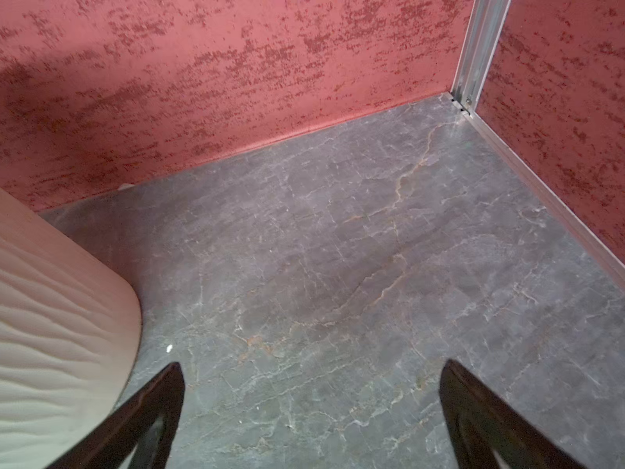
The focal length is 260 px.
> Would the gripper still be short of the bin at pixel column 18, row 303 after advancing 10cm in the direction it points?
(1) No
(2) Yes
1
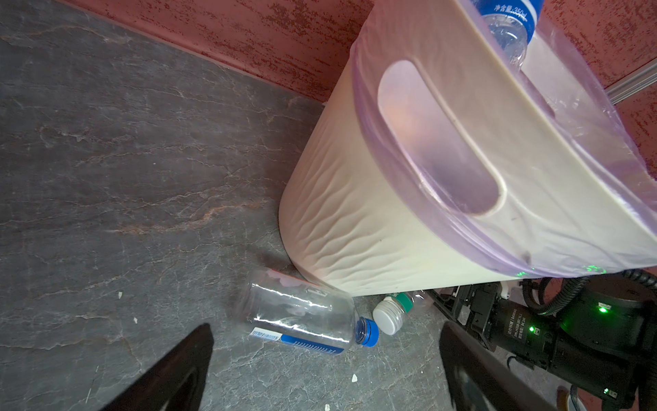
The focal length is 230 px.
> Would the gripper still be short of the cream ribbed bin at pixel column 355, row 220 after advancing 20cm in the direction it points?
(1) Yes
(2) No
2
